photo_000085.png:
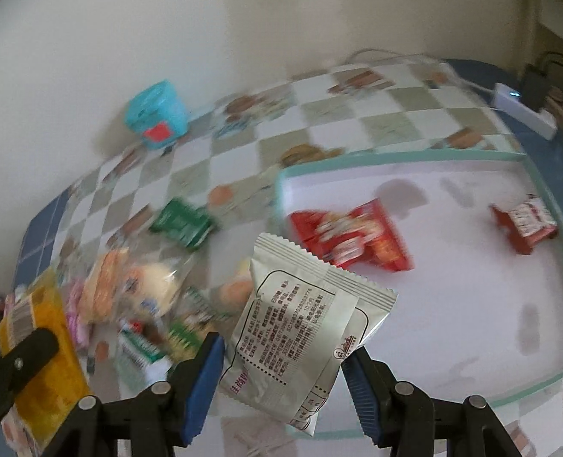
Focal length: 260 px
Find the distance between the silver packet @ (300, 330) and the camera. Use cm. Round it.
approx. 10 cm
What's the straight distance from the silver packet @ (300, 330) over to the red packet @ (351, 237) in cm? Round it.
approx. 10 cm
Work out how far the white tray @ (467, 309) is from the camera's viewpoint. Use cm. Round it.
approx. 17 cm
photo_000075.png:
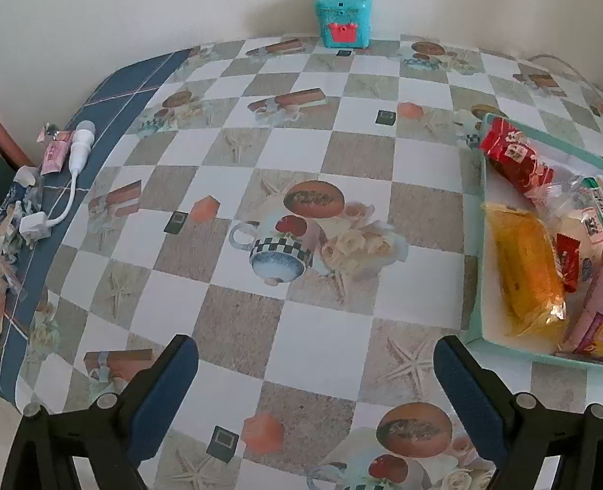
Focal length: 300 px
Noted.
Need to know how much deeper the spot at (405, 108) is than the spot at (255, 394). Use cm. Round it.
approx. 11 cm
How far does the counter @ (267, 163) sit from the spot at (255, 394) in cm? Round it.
approx. 21 cm
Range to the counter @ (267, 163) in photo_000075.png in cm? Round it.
approx. 29 cm
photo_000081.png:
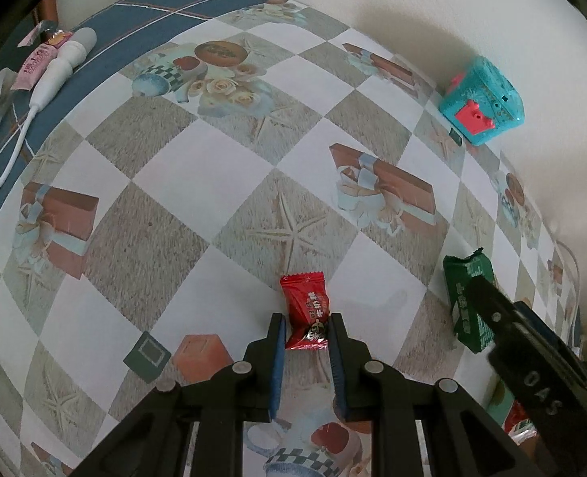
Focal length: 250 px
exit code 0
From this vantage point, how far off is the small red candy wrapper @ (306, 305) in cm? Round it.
approx. 12 cm
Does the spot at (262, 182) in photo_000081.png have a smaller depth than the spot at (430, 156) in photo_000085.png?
yep
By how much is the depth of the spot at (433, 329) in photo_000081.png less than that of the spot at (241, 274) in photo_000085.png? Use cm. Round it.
6 cm
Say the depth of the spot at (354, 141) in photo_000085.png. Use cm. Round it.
approx. 29 cm
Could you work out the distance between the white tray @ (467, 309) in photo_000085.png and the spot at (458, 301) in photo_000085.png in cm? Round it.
approx. 1 cm
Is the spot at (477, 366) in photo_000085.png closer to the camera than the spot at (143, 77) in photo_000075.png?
yep
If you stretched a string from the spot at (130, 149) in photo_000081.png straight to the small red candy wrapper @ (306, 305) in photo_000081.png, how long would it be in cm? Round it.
approx. 15 cm
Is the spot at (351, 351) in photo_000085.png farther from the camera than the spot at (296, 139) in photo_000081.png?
nope
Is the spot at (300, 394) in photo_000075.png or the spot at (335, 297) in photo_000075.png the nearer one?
the spot at (300, 394) in photo_000075.png
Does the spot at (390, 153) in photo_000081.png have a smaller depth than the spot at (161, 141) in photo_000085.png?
yep
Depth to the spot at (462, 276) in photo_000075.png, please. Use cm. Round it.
approx. 21 cm
